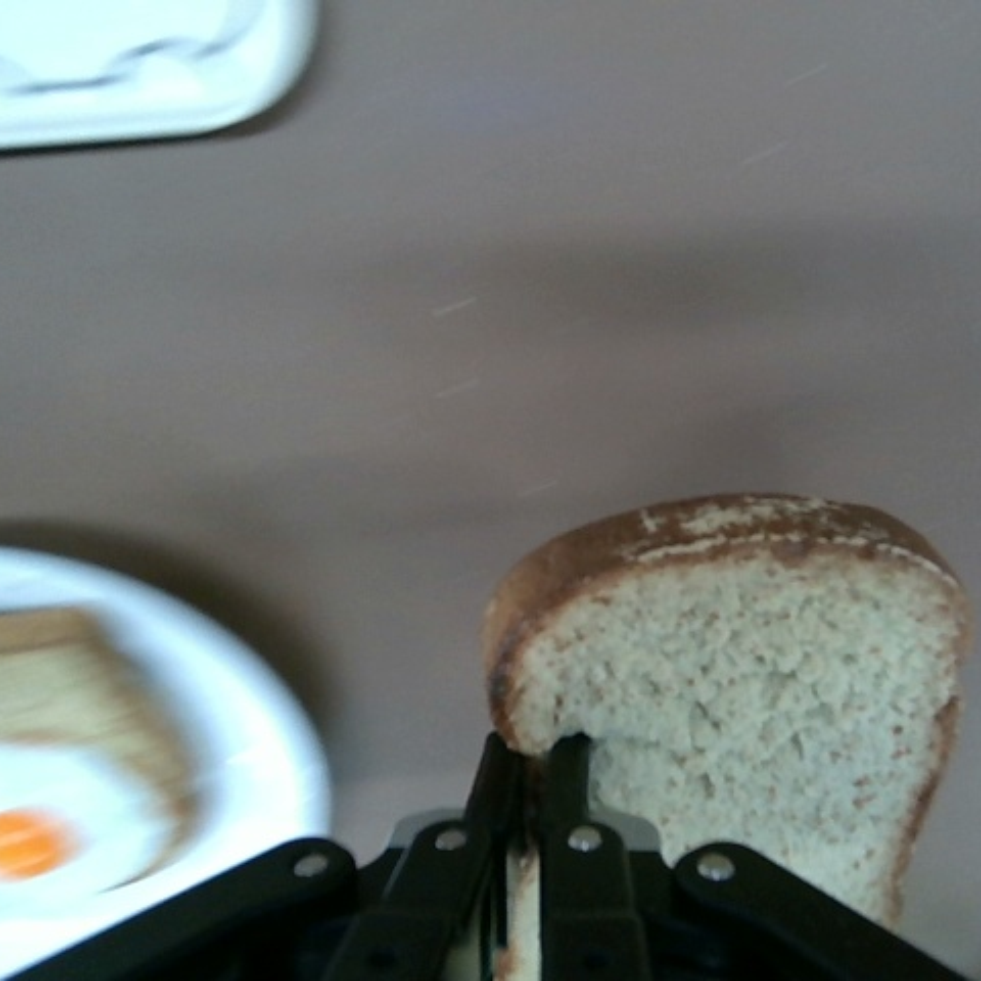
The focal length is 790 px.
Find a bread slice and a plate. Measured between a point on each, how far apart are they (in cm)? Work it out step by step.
Bread slice: pixel (755, 652), depth ≈ 15.1 cm
Plate: pixel (264, 781), depth ≈ 31.5 cm
Difference in the image plane ≈ 18.4 cm
Depth difference = 31.5 − 15.1 = 16.4 cm
Straight-line distance = √(difference in the image plane² + depth difference²) = √(18.4² + 16.4²) = 24.6 cm
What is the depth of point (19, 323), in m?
0.253
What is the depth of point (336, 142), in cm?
24.8
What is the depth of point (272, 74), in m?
0.233
